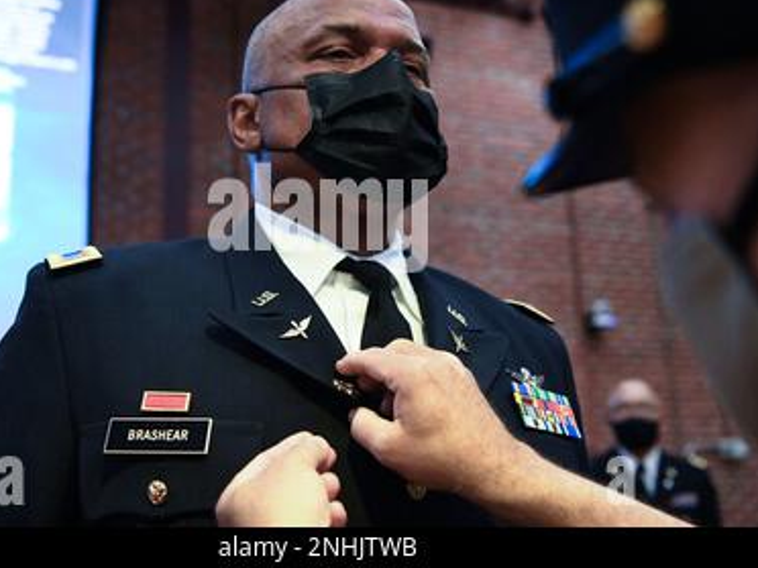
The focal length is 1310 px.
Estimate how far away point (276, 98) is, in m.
1.327
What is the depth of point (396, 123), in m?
1.277
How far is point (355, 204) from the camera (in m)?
1.287
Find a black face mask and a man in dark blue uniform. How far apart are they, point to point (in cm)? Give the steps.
Black face mask: pixel (371, 125), depth ≈ 127.7 cm
Man in dark blue uniform: pixel (253, 322), depth ≈ 117.2 cm
Offset across the image ≈ 21.7 cm
Depth offset = 127.7 - 117.2 = 10.5 cm
Straight-line distance = √(offset across the image² + depth offset²) = √(21.7² + 10.5²) = 24.1 cm
